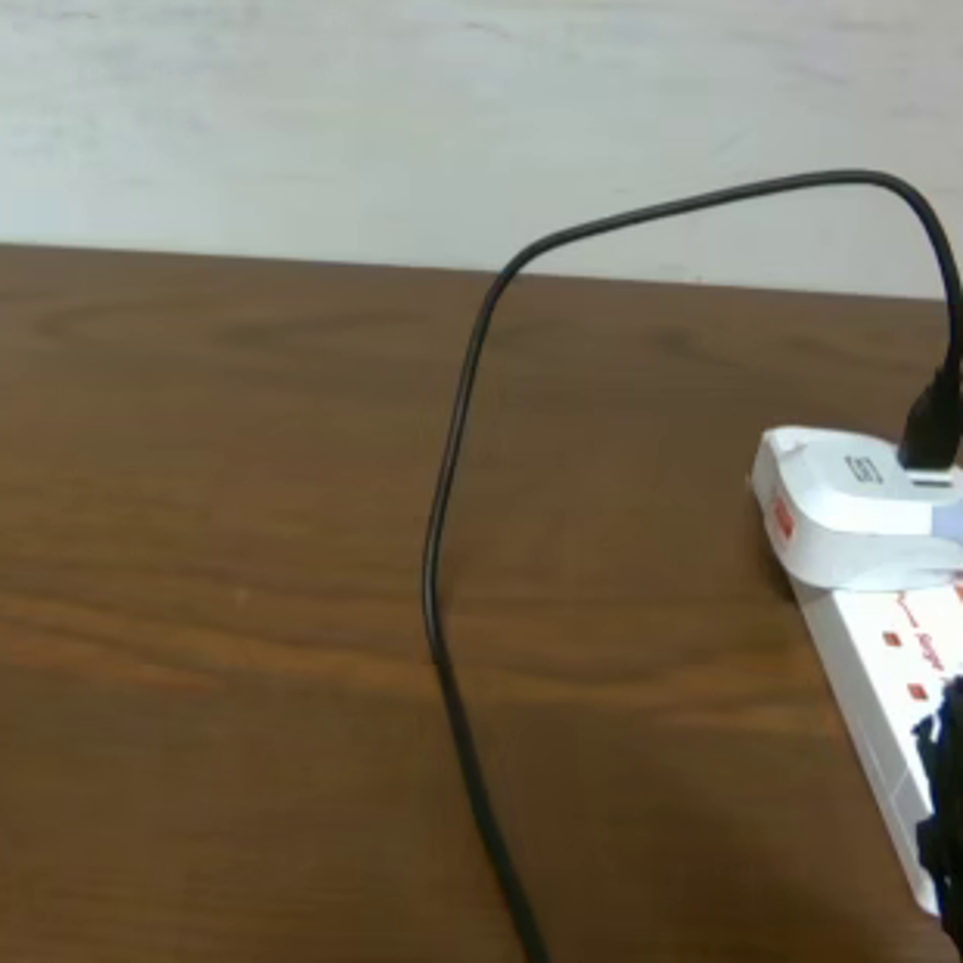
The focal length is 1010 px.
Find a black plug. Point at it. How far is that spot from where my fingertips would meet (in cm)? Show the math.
Where the fingertips would meet: pixel (398, 794), depth ≈ 9.5 cm
Black plug: pixel (930, 439), depth ≈ 34.8 cm
Forward = object depth − fingertip depth = 34.8 − 9.5 = 25.3 cm
Right of the fingertips ≈ 18.4 cm
Down from the fingertips ≈ -3.0 cm
Distance = √(forward² + right² + down²) = √(25.3² + 18.4² + (-3.0)²) = 31.4 cm
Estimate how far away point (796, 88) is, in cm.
54.5
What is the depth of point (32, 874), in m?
0.266
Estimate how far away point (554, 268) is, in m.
0.606
